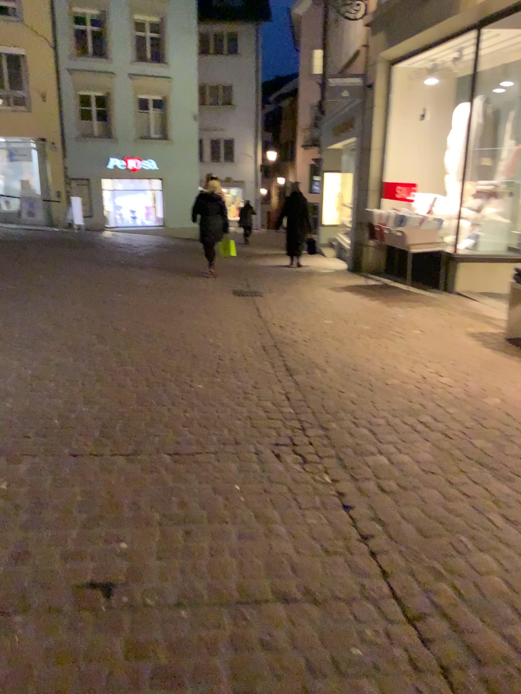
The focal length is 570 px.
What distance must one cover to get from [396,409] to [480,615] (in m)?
1.69

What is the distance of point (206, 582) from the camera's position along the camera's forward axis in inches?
74.6

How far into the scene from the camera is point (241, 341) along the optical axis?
4816mm

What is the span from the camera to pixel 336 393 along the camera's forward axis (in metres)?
3.70

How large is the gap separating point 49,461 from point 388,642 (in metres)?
1.67

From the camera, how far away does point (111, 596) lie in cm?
180

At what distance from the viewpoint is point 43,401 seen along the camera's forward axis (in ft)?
10.9

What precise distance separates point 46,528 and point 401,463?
1618mm

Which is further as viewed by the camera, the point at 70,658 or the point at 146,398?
the point at 146,398

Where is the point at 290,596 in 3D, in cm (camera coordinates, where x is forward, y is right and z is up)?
(186, 10, -83)

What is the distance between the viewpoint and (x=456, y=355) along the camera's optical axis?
4.45m

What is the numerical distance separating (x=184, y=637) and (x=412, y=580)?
2.62ft

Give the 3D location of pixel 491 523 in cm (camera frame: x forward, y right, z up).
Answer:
(228, 92, -73)

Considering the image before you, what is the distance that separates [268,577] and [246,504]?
46 centimetres

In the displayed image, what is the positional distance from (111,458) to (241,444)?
25.6 inches

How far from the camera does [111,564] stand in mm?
1957

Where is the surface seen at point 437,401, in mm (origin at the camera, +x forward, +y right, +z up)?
(3551, 1097, -383)

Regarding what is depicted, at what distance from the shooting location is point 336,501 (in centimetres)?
245

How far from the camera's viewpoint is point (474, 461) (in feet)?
9.18
